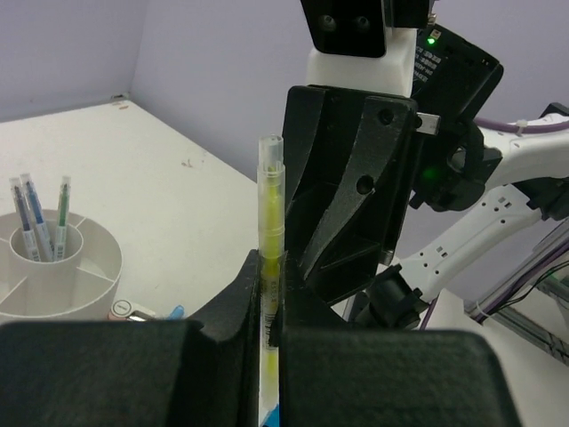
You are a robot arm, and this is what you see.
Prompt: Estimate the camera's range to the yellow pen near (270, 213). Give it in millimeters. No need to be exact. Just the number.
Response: 121

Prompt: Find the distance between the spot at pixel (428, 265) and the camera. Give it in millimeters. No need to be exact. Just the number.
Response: 498

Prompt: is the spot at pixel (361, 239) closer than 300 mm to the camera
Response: yes

